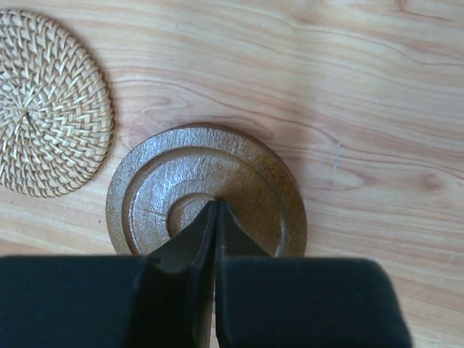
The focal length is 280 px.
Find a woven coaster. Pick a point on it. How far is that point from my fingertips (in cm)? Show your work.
Where the fingertips would meet: pixel (217, 209), depth ≈ 14.9 cm
Woven coaster: pixel (56, 112), depth ≈ 15.0 cm
Forward = object depth − fingertip depth = 15.0 − 14.9 = 0.1 cm
Right of the fingertips ≈ -8.7 cm
Down from the fingertips ≈ -5.1 cm
Straight-line distance = √(forward² + right² + down²) = √(0.1² + (-8.7)² + (-5.1)²) = 10.1 cm
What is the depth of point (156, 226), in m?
0.156
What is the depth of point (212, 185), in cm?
14.5
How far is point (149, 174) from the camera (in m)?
0.147
